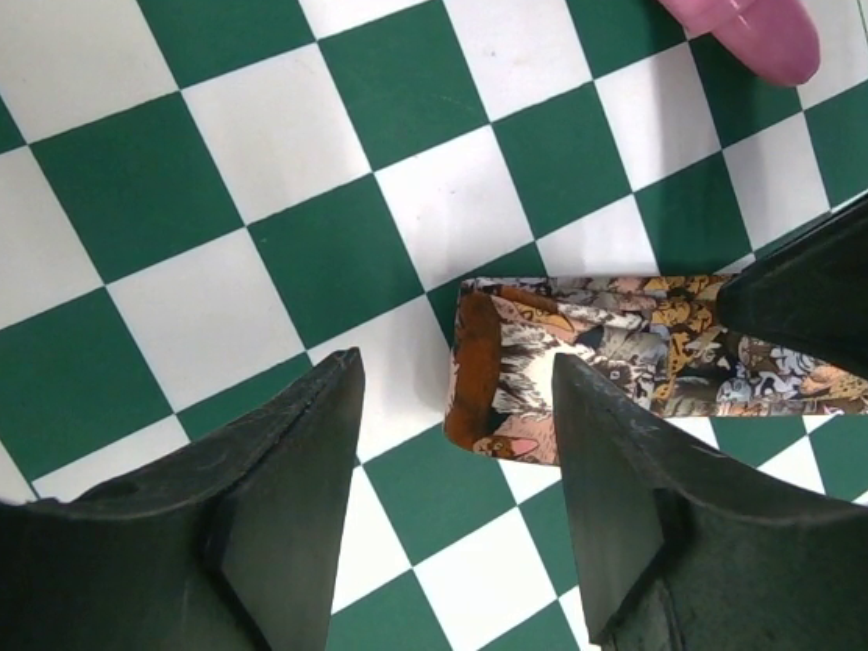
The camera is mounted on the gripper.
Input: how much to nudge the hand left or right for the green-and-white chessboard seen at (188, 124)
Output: Close to 2.6 in to the left.
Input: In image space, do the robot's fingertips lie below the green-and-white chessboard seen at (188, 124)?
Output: Yes.
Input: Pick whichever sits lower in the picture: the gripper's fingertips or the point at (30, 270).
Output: In the picture, the gripper's fingertips appear lower than the point at (30, 270).
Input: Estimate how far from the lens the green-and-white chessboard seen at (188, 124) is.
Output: Depth: 6.6 in.
